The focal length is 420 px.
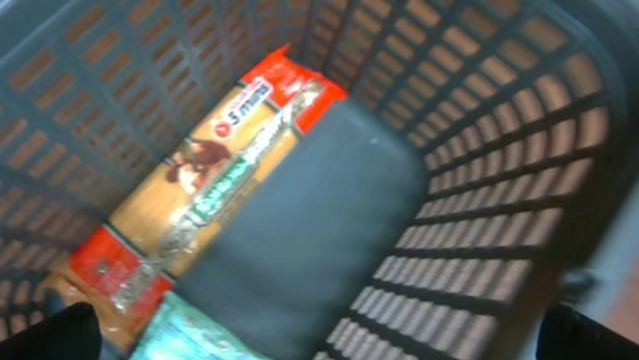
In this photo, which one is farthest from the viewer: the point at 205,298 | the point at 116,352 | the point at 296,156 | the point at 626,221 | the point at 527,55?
the point at 296,156

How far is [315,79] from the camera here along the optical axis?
417mm

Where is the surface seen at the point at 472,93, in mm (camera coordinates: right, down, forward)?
(122, -69, 331)

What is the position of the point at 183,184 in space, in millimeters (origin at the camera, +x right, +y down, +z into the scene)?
(-124, 4, 375)

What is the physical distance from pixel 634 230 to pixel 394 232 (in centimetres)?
25.4

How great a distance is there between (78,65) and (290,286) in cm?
27.0

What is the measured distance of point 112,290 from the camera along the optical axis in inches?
13.73

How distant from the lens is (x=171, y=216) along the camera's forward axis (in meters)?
0.369

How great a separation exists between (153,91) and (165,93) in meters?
0.015

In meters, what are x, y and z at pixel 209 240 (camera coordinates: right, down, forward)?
(-0.102, 0.056, 0.383)

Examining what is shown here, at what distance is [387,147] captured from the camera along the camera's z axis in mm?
451

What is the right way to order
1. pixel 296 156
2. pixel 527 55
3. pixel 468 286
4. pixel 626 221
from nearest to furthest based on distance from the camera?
pixel 626 221 → pixel 468 286 → pixel 527 55 → pixel 296 156

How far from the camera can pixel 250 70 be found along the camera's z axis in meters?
0.410

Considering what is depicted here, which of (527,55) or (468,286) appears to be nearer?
(468,286)

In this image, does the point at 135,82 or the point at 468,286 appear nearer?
the point at 468,286

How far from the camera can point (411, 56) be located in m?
0.343

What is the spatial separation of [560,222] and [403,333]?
121 millimetres

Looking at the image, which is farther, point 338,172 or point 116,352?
point 338,172

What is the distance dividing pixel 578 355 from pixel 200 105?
0.356 m

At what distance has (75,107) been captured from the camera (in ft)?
0.832

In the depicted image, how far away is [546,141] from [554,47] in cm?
6.1

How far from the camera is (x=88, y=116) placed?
26.8cm

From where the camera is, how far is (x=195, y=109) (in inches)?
14.80
